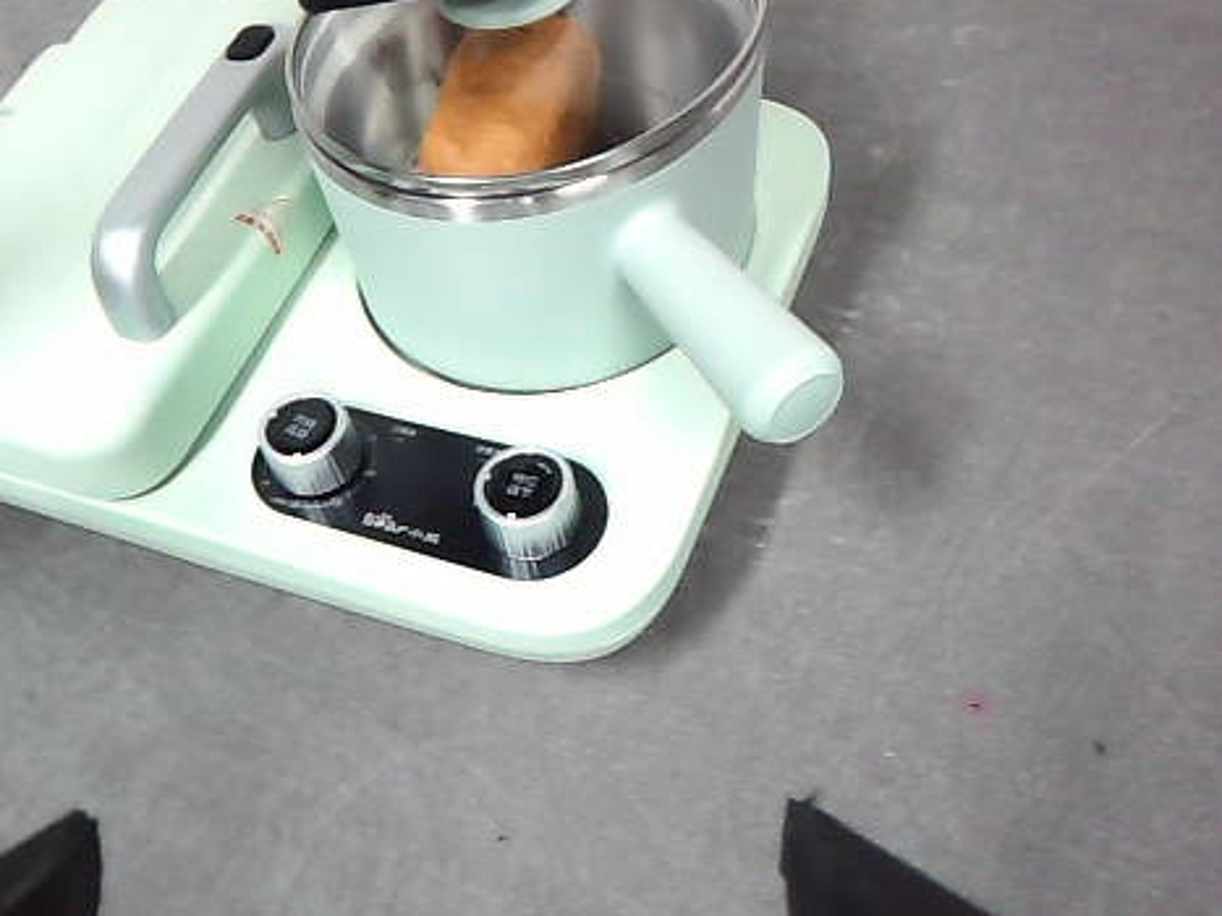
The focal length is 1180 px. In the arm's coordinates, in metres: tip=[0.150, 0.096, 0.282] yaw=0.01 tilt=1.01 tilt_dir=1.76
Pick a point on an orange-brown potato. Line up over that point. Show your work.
Orange-brown potato: at (511, 98)
Where the gripper would land: below the image
Offset right in the image: about -0.009 m
Offset up in the image: about 0.297 m
Image right, in the arm's axes = (cos(yaw), sin(yaw)) = (cos(0.01), sin(0.01)) = (1.000, 0.010)
Image up, in the arm's axes = (-sin(yaw), cos(yaw)) = (-0.010, 1.000)
Move = offset right * image right + offset up * image up = -0.009 * (1.000, 0.010) + 0.297 * (-0.010, 1.000) = (-0.012, 0.297) m
Goal = tip + move = (0.150, 0.096) + (-0.012, 0.297) = (0.138, 0.393) m
Distance to move = sqrt((-0.012)^2 + 0.297^2) = 0.297 m
Lined up before the move (within 0.02 m)? 0.297 >= 0.02, so no
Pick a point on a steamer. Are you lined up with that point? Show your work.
Steamer: at (537, 265)
Where the gripper would land: below the image
Offset right in the image: about -0.008 m
Offset up in the image: about 0.241 m
Image right, in the arm's axes = (cos(yaw), sin(yaw)) = (cos(0.01), sin(0.01)) = (1.000, 0.010)
Image up, in the arm's axes = (-sin(yaw), cos(yaw)) = (-0.010, 1.000)
Move = offset right * image right + offset up * image up = -0.008 * (1.000, 0.010) + 0.241 * (-0.010, 1.000) = (-0.010, 0.241) m
Goal = tip + move = (0.150, 0.096) + (-0.010, 0.241) = (0.140, 0.337) m
Distance to move = sqrt((-0.010)^2 + 0.241^2) = 0.241 m
Lined up (within 0.02 m)? 0.241 >= 0.02, so no
